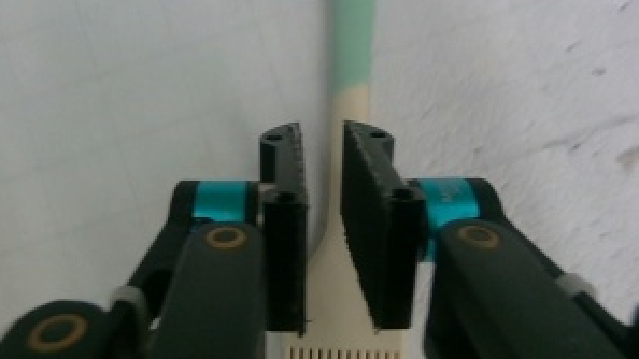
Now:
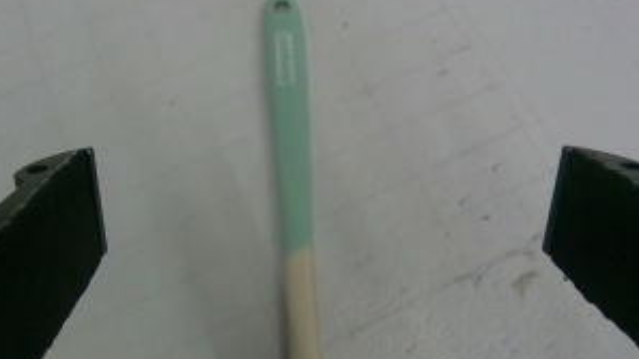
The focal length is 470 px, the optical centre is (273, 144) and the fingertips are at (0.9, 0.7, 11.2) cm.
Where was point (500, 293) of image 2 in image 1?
[600, 166]
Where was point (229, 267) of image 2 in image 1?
[261, 102]
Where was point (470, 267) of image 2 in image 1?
[567, 131]
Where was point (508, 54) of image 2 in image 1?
out of view
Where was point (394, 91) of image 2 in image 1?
out of view
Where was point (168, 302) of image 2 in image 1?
[183, 136]
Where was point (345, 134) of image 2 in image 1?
out of view
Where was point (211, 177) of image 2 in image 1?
out of view
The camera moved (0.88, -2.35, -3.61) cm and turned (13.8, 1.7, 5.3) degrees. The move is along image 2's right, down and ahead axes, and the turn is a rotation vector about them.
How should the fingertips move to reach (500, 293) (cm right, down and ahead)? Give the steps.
Match in image 1: (600, 166)
Lens distortion: small
Without the rotation = (600, 166) rotated by (-13.8, -1.7, -5.3) degrees = (596, 250)
Shift in x = 596 − 500 = 96 px
Pixels from centre = 596 − 273 = 323 px
Depth = (focal length × move right − pixels from centre × move ahead) / shift = (470 × 0.88 − 323 × (-3.61)) / 96 = (413.6 − (-1166.03)) / 96 = 1579.63 / 96 = 16.5 cm
Right of the camera = (x − centre x) × depth / focal length = (500 − 273) × 16.5 / 470 = 8.0 cm
Down from the camera = (y − centre y) × depth / focal length = (293 − 144) × 16.5 / 470 = 5.2 cm
Offset = (right, down, depth) − fingertips = (8.0, 5.2, 16.5) − (0.9, 0.7, 11.2) = (7.1, 4.5, 5.3) cm
Between the fingers? no
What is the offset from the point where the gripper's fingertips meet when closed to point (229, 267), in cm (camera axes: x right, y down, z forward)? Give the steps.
Match in image 1: (261, 102)
Lens distortion: small
Without the rotation = (261, 102) rotated by (-13.8, -1.7, -5.3) degrees = (248, 218)
Shift in y = 218 − 267 = -49 px
Pixels from centre = 218 − 144 = 74 px
Depth = (focal length × move down − pixels from centre × move ahead) / shift = (470 × (-2.35) − 74 × (-3.61)) / (-49) = (-1104.5 − (-267.14)) / (-49) = -837.36 / (-49) = 17.1 cm
Right of the camera = (x − centre x) × depth / focal length = (229 − 273) × 17.1 / 470 = -1.6 cm
Down from the camera = (y − centre y) × depth / focal length = (267 − 144) × 17.1 / 470 = 4.5 cm
Offset = (right, down, depth) − fingertips = (-1.6, 4.5, 17.1) − (0.9, 0.7, 11.2) = (-2.5, 3.8, 5.9) cm
Between the fingers? no
